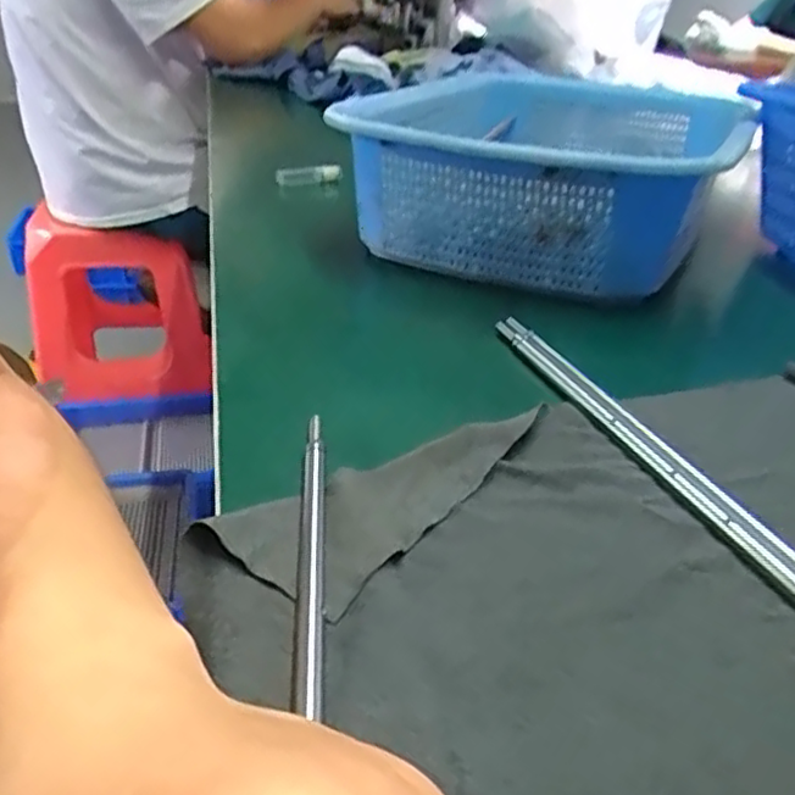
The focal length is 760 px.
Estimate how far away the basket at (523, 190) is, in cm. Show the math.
Opposite edges: (325, 115), (741, 161)
Actual size ≈ 30.5 cm
Size in the image = √((741 − 325)² + (161 − 115)²) = 419 px
Depth = focal length × actual size ÷ size in the image = 760 × 30.5 ÷ 419 = 55.3 cm
